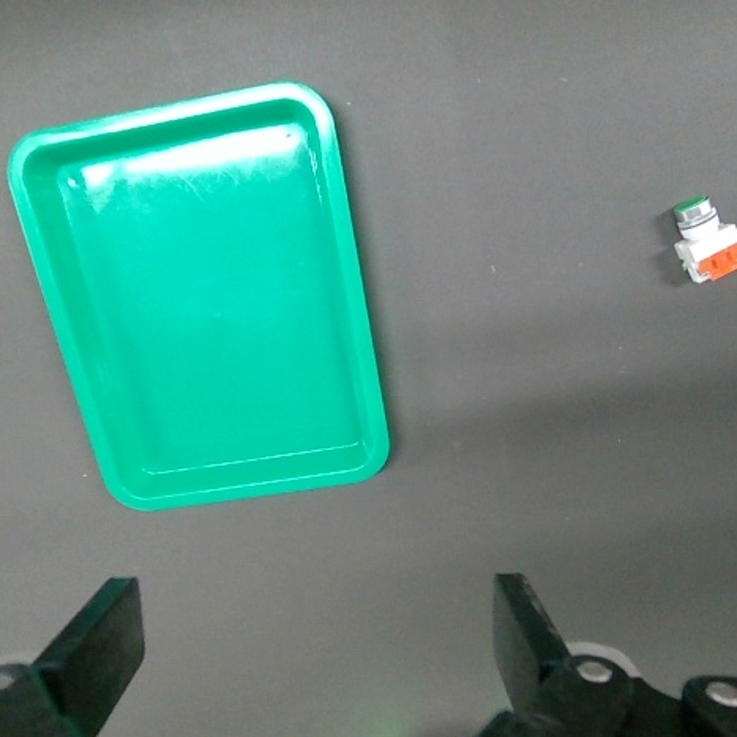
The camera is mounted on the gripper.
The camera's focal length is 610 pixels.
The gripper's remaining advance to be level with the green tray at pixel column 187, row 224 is 14.5 in.
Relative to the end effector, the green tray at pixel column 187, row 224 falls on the left.
